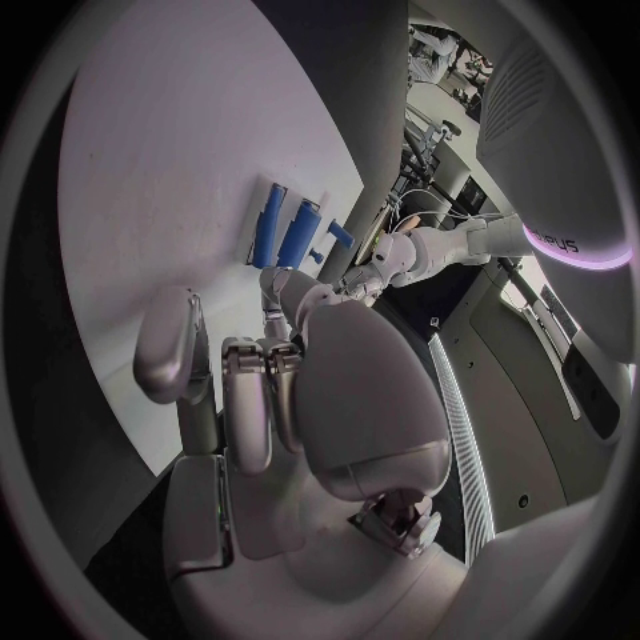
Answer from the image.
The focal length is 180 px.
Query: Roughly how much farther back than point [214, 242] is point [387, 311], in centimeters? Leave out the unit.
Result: 210.2
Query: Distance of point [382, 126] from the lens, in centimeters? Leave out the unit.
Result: 21.9
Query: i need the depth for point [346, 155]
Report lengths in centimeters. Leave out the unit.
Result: 18.2
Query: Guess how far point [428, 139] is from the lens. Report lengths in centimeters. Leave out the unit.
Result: 96.9
